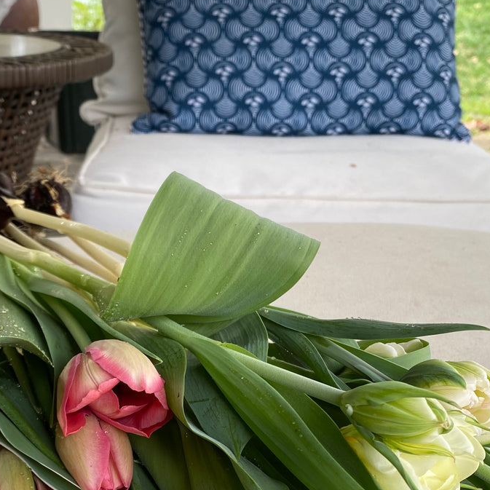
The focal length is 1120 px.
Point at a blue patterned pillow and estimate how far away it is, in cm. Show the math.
Location: (297, 42)
Opposite edges: (143, 30), (453, 55)
Size in the image = √((453 − 143)² + (55 − 30)²) = 311 px
Real size ≈ 50.4 cm
Depth = focal length × real size ÷ size in the image = 1120 × 50.4 ÷ 311 = 181.5 cm
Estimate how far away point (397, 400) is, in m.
0.413
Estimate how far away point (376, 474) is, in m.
0.428
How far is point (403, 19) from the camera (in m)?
1.788
